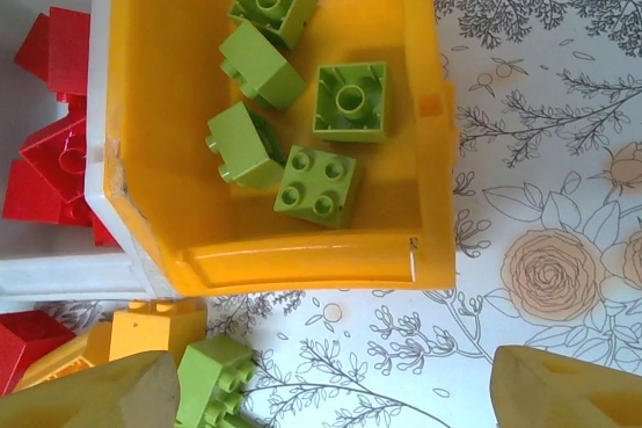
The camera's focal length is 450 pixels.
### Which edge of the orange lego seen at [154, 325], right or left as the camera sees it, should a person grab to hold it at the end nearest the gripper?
Right.

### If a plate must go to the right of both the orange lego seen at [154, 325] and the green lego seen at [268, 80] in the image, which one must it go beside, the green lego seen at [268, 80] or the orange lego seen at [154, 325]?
The green lego.

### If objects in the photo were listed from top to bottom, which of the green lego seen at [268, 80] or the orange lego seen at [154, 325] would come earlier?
The green lego.

